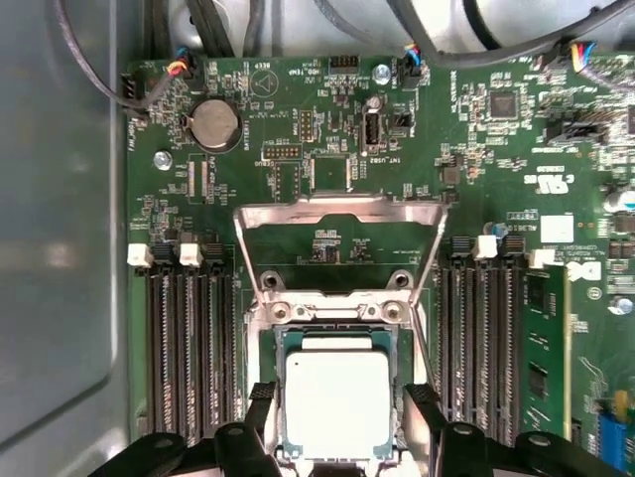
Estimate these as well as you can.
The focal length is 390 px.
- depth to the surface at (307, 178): 16.8 centimetres
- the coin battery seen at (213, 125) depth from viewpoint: 16.3 centimetres
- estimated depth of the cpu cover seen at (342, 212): 16.8 centimetres
